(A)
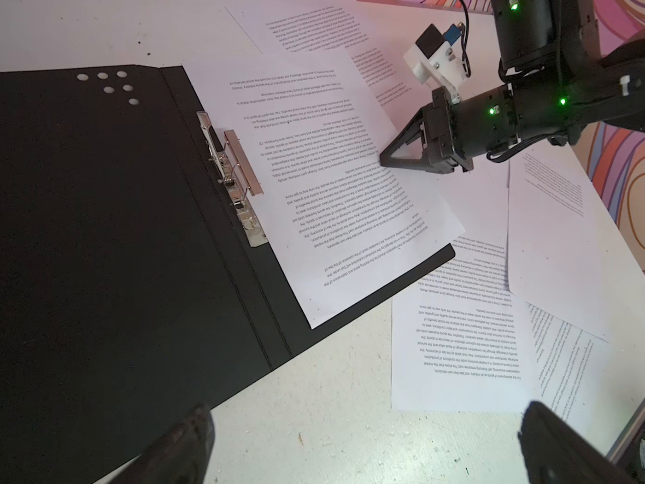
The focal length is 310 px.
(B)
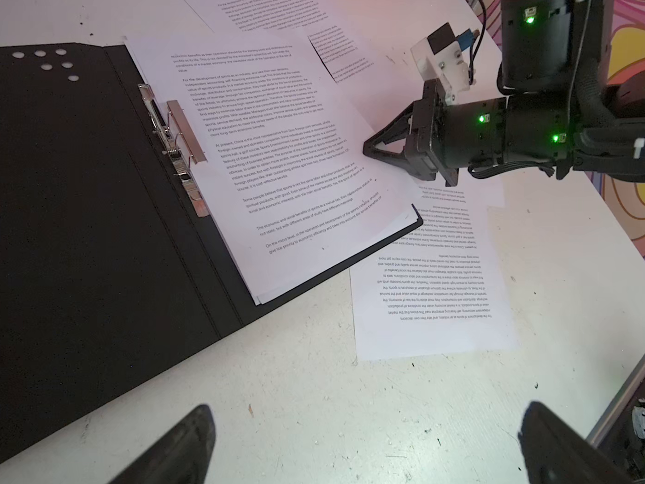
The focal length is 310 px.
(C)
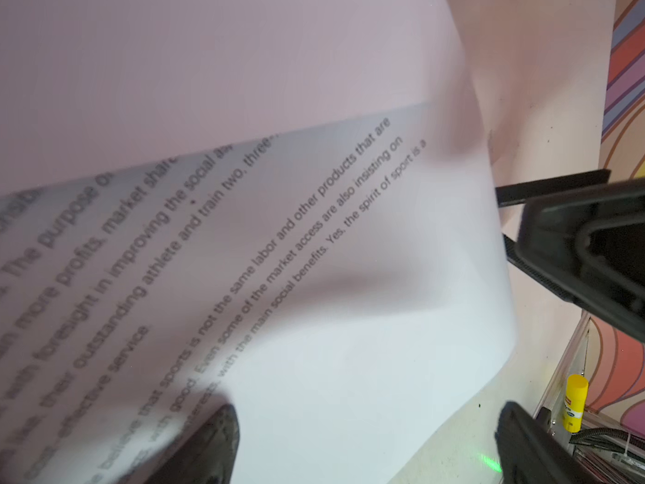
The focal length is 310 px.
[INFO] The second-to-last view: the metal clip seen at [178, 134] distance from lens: 32 cm
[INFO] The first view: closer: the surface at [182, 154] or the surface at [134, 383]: the surface at [134, 383]
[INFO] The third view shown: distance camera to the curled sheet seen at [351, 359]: 12 cm
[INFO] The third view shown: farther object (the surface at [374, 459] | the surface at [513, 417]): the surface at [374, 459]
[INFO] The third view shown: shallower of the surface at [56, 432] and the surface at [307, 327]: the surface at [56, 432]
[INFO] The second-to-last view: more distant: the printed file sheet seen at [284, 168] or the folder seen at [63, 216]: the printed file sheet
